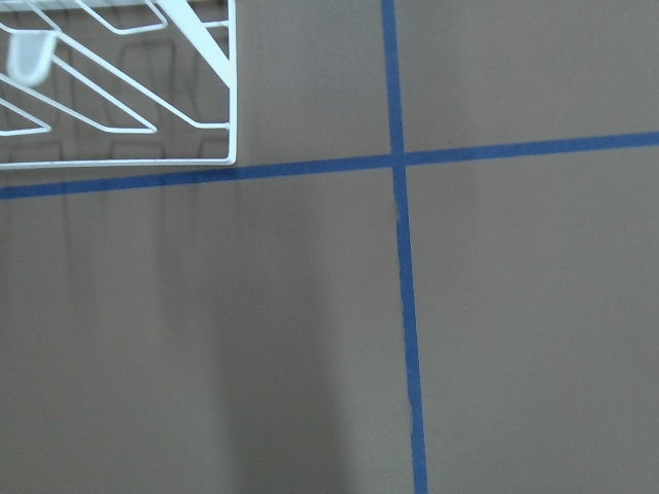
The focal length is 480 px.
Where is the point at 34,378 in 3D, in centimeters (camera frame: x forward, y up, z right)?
(37.6, -10.5, -23.5)

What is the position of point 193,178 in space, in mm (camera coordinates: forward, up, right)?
(368, 52, -106)

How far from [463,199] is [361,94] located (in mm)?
109

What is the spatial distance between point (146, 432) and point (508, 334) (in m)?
0.284

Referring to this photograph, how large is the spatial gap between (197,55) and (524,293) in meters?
0.306

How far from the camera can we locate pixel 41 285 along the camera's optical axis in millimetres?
377

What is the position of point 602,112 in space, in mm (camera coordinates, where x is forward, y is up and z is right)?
(344, 96, 197)

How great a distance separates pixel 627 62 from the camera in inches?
13.50

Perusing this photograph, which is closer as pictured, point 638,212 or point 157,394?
point 638,212

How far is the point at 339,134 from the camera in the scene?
1.179 ft

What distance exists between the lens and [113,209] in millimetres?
373

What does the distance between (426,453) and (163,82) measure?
34.5 centimetres

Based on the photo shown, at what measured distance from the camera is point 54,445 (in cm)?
37.4

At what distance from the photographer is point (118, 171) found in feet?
1.223

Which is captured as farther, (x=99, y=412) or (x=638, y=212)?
(x=99, y=412)

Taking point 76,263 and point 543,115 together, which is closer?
point 543,115

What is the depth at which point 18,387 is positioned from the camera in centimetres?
37.7

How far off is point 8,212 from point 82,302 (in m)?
0.095

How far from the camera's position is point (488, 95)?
1.151 feet

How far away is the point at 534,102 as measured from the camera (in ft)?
1.142

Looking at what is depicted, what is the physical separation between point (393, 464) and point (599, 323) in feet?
0.595
